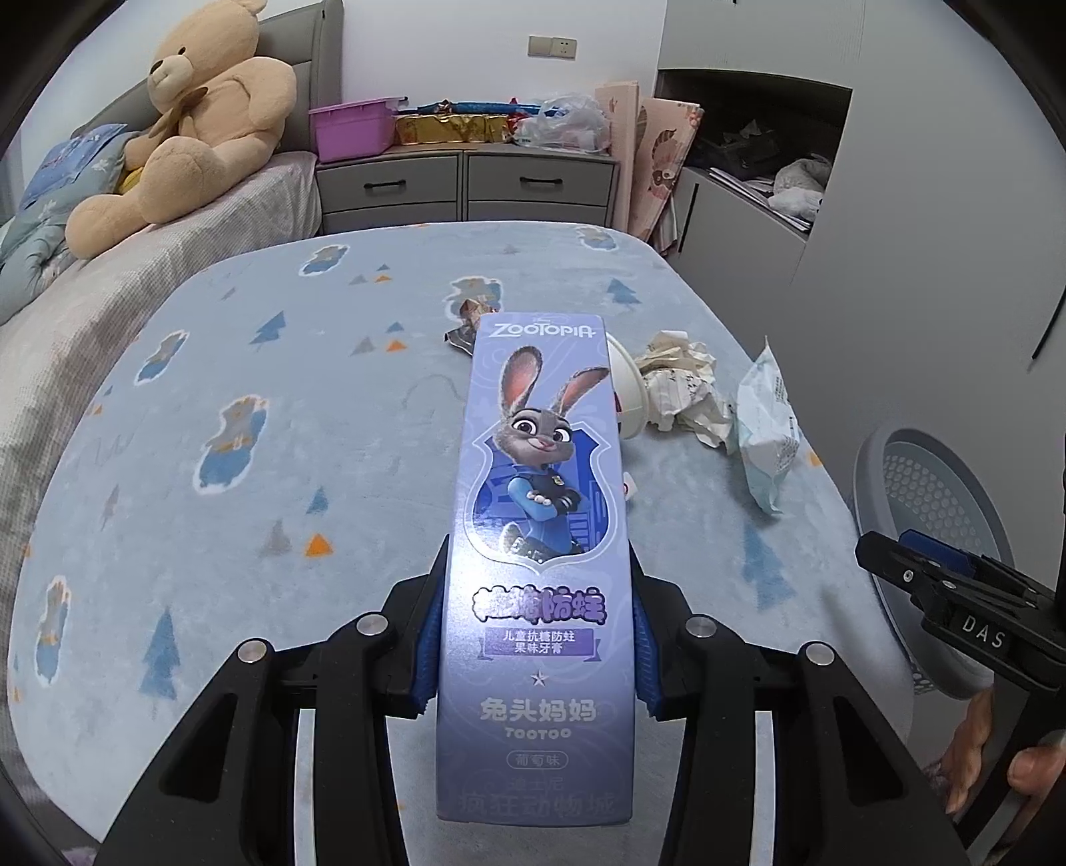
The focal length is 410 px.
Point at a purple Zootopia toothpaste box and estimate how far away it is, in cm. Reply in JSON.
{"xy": [534, 701], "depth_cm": 7.5}
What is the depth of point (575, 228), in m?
0.51
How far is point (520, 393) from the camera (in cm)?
11.6
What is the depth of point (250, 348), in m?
0.29
